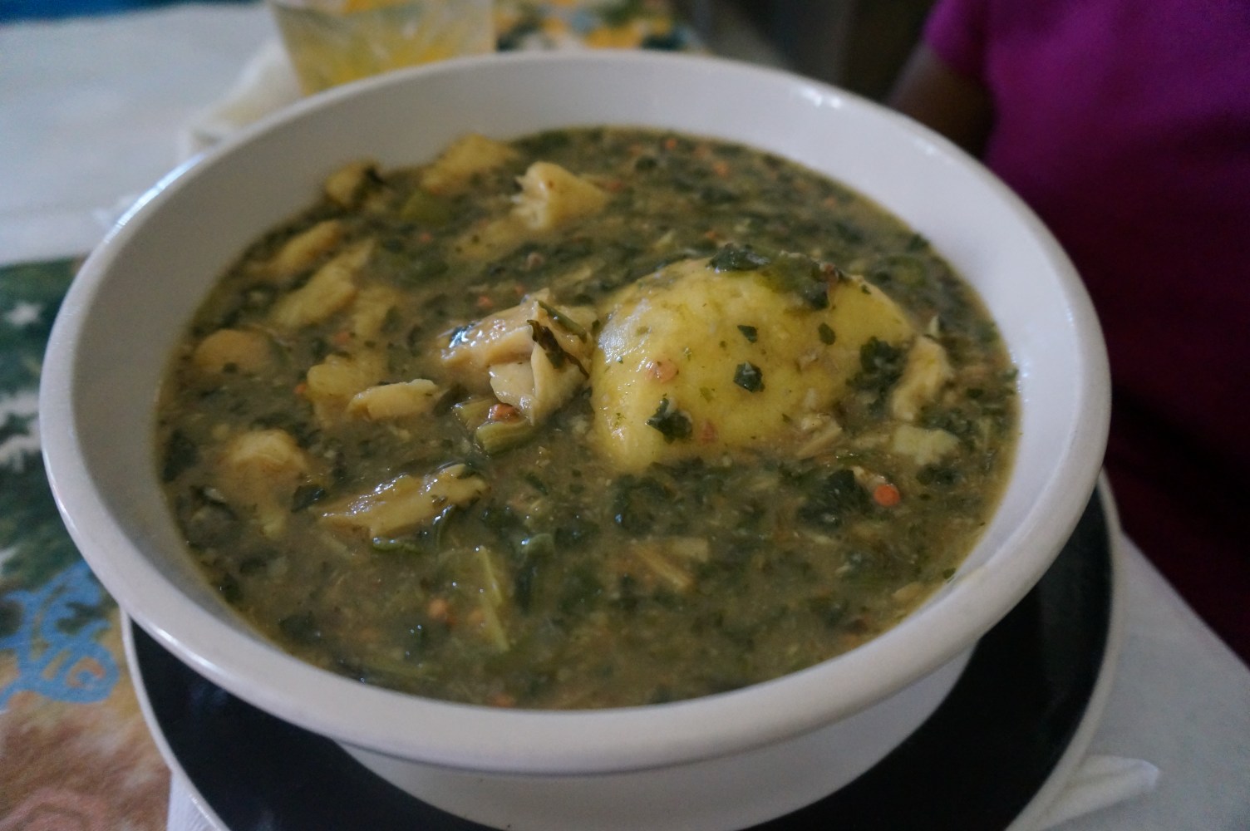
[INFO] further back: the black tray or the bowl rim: the black tray
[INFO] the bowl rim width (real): 14.5cm
